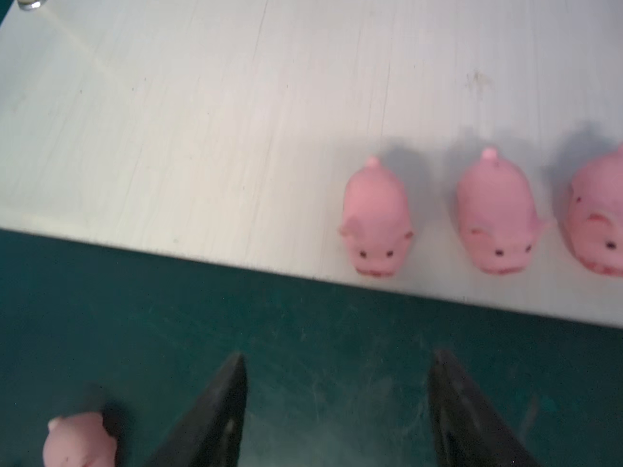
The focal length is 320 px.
What is the projected distance from the fingertips to the pink toy pig near (618, 228) along the approach direction? -> 1.6 inches.
In the wrist view, how should the gripper be shifted to sit in line with the pink toy pig near (618, 228)? -> Right by 4.4 inches and up by 0.7 inches.
